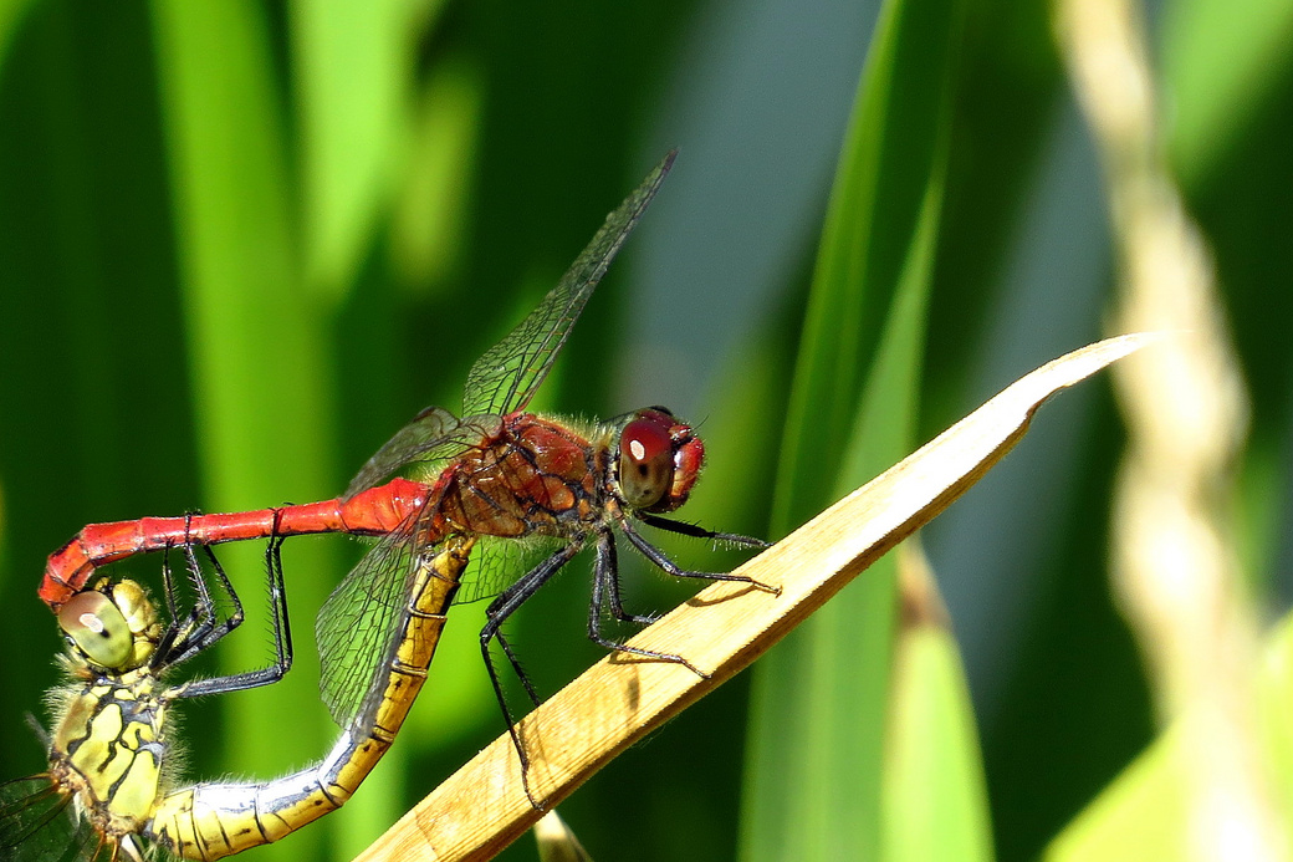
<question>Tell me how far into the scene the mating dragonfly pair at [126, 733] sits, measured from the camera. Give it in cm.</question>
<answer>I'd estimate 9.4 centimetres.</answer>
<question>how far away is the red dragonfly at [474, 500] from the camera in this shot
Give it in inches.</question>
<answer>3.7 inches or so.</answer>
